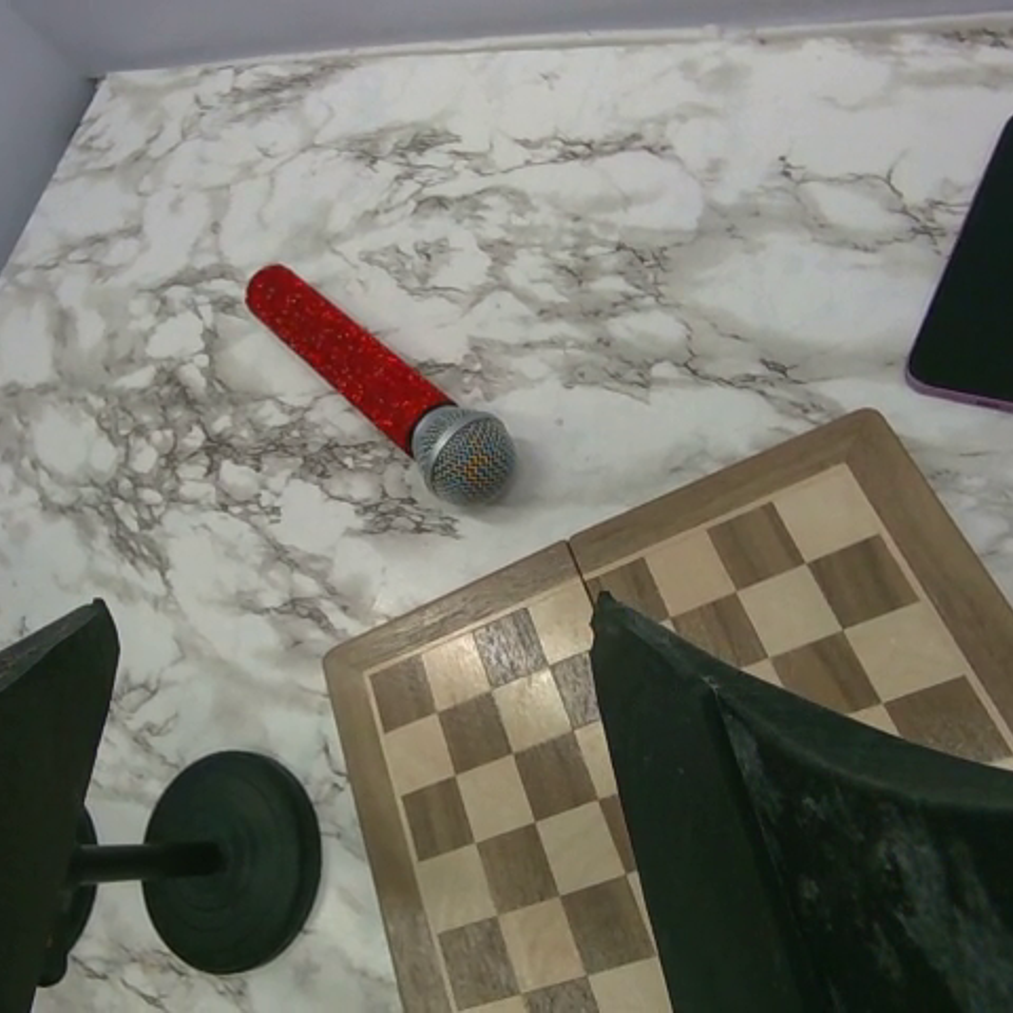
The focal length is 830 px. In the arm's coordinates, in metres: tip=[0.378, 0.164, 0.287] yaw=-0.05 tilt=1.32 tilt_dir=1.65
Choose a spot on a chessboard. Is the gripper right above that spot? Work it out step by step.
Chessboard: pixel (813, 564)
Spot straight below the gripper: (647, 773)
Offset right in the image ~ 0.083 m
Offset up in the image ~ 0.074 m
Image right, in the arm's axes = (cos(yaw), sin(yaw)) = (cos(-0.05), sin(-0.05)) = (0.999, -0.050)
Image up, in the arm's axes = (-sin(yaw), cos(yaw)) = (0.050, 0.999)
Move = offset right * image right + offset up * image up = 0.083 * (0.999, -0.050) + 0.074 * (0.050, 0.999) = (0.087, 0.070) m
Goal = tip + move = (0.378, 0.164) + (0.087, 0.070) = (0.465, 0.234) m
Distance to move = sqrt(0.087**2 + 0.070**2) = 0.112 m
Lined up (within 0.02 m)? 0.112 >= 0.02, so no
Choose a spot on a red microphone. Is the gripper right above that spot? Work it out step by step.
Red microphone: pixel (461, 448)
Spot straight below the gripper: (647, 773)
Offset right in the image ~ -0.060 m
Offset up in the image ~ 0.153 m
Image right, in the arm's axes = (cos(yaw), sin(yaw)) = (cos(-0.05), sin(-0.05)) = (0.999, -0.050)
Image up, in the arm's axes = (-sin(yaw), cos(yaw)) = (0.050, 0.999)
Move = offset right * image right + offset up * image up = -0.060 * (0.999, -0.050) + 0.153 * (0.050, 0.999) = (-0.052, 0.156) m
Goal = tip + move = (0.378, 0.164) + (-0.052, 0.156) = (0.326, 0.320) m
Distance to move = sqrt((-0.052)**2 + 0.156**2) = 0.164 m
Lined up (within 0.02 m)? 0.164 >= 0.02, so no
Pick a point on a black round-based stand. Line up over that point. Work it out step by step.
Black round-based stand: pixel (226, 864)
Spot straight below the gripper: (647, 773)
Offset right in the image ~ -0.215 m
Offset up in the image ~ -0.035 m
Image right, in the arm's axes = (cos(yaw), sin(yaw)) = (cos(-0.05), sin(-0.05)) = (0.999, -0.050)
Image up, in the arm's axes = (-sin(yaw), cos(yaw)) = (0.050, 0.999)
Move = offset right * image right + offset up * image up = -0.215 * (0.999, -0.050) + (-0.035) * (0.050, 0.999) = (-0.217, -0.024) m
Goal = tip + move = (0.378, 0.164) + (-0.217, -0.024) = (0.161, 0.140) m
Distance to move = sqrt((-0.217)**2 + (-0.024)**2) = 0.218 m
Lined up before moving (within 0.02 m)? 0.218 >= 0.02, so no
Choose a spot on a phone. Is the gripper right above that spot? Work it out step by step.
Phone: pixel (982, 349)
Spot straight below the gripper: (647, 773)
Offset right in the image ~ 0.168 m
Offset up in the image ~ 0.163 m
Image right, in the arm's axes = (cos(yaw), sin(yaw)) = (cos(-0.05), sin(-0.05)) = (0.999, -0.050)
Image up, in the arm's axes = (-sin(yaw), cos(yaw)) = (0.050, 0.999)
Move = offset right * image right + offset up * image up = 0.168 * (0.999, -0.050) + 0.163 * (0.050, 0.999) = (0.176, 0.154) m
Goal = tip + move = (0.378, 0.164) + (0.176, 0.154) = (0.554, 0.318) m
Distance to move = sqrt(0.176**2 + 0.154**2) = 0.234 m
Lined up (within 0.02 m)? 0.234 >= 0.02, so no
